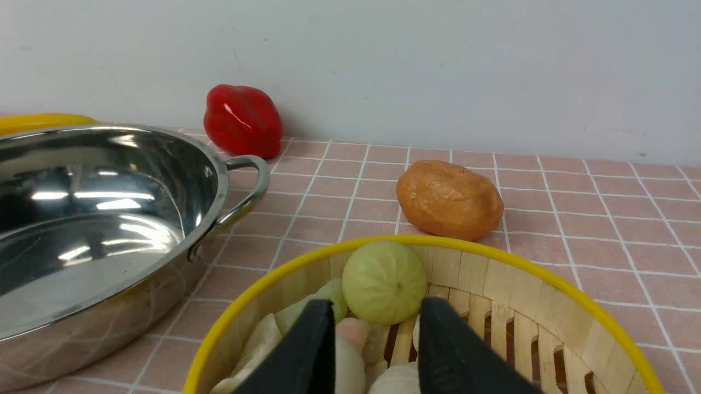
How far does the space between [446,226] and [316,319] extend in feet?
0.999

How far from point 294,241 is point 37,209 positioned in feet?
0.695

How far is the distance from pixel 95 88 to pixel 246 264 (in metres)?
0.387

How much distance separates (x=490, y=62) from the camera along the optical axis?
20.28 inches

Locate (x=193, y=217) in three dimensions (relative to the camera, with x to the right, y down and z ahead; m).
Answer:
(-0.133, 0.009, 0.394)

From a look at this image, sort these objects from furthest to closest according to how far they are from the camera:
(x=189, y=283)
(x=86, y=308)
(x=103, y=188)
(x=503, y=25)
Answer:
(x=503, y=25), (x=103, y=188), (x=189, y=283), (x=86, y=308)

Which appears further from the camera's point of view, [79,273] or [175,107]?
[175,107]

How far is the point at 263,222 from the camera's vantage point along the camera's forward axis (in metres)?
0.444

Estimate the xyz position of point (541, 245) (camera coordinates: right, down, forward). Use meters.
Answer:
(0.149, 0.033, 0.410)

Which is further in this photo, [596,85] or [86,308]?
[596,85]

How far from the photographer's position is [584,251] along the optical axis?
404 mm

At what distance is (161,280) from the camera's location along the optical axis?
0.290 metres

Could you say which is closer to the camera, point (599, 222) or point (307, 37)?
point (599, 222)

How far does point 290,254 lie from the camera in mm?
405

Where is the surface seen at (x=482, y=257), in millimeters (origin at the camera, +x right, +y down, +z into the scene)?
(77, 33, 317)

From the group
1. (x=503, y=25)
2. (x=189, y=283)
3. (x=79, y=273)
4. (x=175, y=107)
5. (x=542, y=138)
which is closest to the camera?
(x=189, y=283)

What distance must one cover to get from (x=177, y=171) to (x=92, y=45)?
301 millimetres

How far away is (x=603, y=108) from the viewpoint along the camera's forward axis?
0.524m

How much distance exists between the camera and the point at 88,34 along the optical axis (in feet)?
1.901

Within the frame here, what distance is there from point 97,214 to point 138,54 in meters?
0.246

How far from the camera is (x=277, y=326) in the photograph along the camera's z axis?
28.2cm

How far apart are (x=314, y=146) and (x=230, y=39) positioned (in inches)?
5.80

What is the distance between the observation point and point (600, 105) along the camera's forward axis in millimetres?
523
